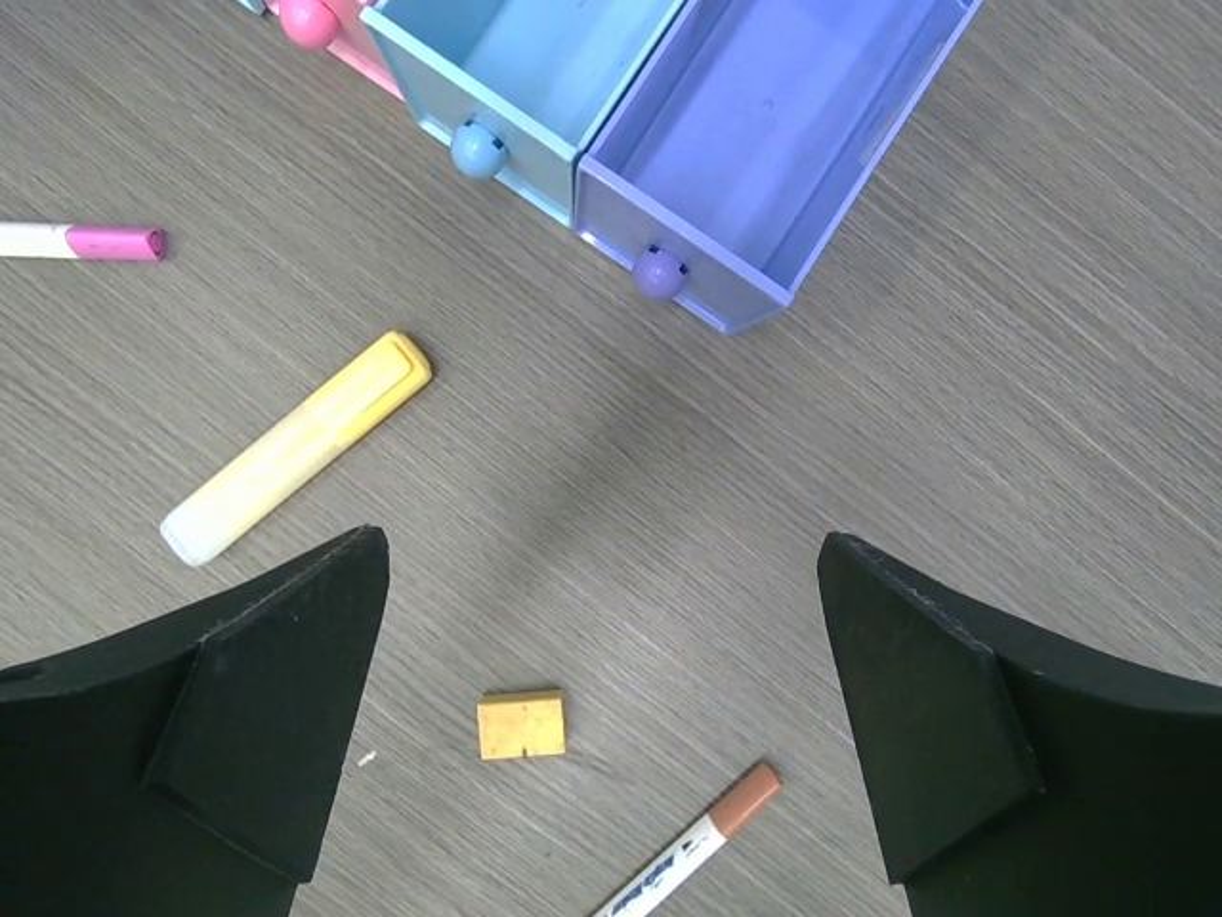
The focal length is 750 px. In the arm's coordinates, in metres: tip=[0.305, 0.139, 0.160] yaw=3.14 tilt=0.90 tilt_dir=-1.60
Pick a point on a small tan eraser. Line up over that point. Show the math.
Small tan eraser: at (520, 725)
Spot straight below the gripper: (596, 514)
Gap right in the image ≈ -0.028 m
Gap up in the image ≈ -0.079 m
Image right, in the arm's axes = (cos(yaw), sin(yaw)) = (cos(3.14), sin(3.14)) = (-1.000, 0.002)
Image up, in the arm's axes = (-sin(yaw), cos(yaw)) = (-0.002, -1.000)
Move = gap right * image right + gap up * image up = -0.028 * (-1.000, 0.002) + (-0.079) * (-0.002, -1.000) = (0.028, 0.079) m
New position = tip + move = (0.305, 0.139) + (0.028, 0.079) = (0.333, 0.218) m
Length of the move = sqrt(0.028^2 + 0.079^2) = 0.084 m
Lined up to begin with (within 0.02 m)? 0.084 >= 0.02, so no
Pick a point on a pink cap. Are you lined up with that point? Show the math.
Pink cap: at (96, 243)
Spot straight below the gripper: (596, 514)
Gap right in the image ≈ -0.188 m
Gap up in the image ≈ 0.102 m
Image right, in the arm's axes = (cos(yaw), sin(yaw)) = (cos(3.14), sin(3.14)) = (-1.000, 0.002)
Image up, in the arm's axes = (-sin(yaw), cos(yaw)) = (-0.002, -1.000)
Move = gap right * image right + gap up * image up = -0.188 * (-1.000, 0.002) + 0.102 * (-0.002, -1.000) = (0.188, -0.102) m
New position = tip + move = (0.305, 0.139) + (0.188, -0.102) = (0.493, 0.037) m
Length of the move = sqrt(0.188^2 + (-0.102)^2) = 0.214 m
Lined up (within 0.02 m)? 0.214 >= 0.02, so no
